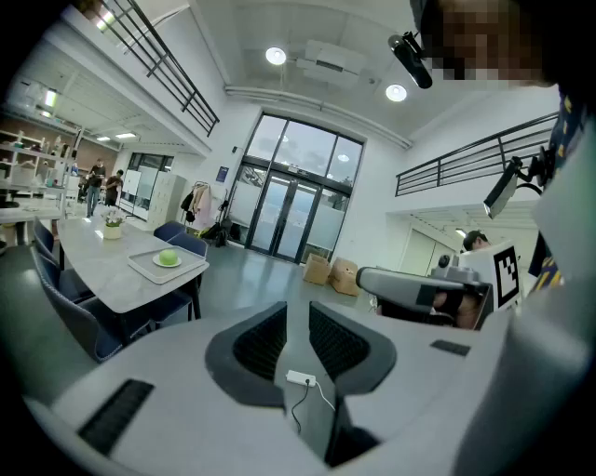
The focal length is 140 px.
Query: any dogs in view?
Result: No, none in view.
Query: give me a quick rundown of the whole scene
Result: Wide fisheye view of a bright, high-ceilinged workspace with tall dark-framed glass doors at the back and railings on the upper level. On the left there's a light table with dark chairs, holding a potted plant and a tray with a round green item on it. A few people are around, and black gripper fingers are in the foreground.
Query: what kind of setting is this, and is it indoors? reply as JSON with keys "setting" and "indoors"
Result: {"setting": "large open workspace with a high ceiling", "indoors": true}
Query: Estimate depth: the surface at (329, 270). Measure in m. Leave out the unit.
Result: 3.30
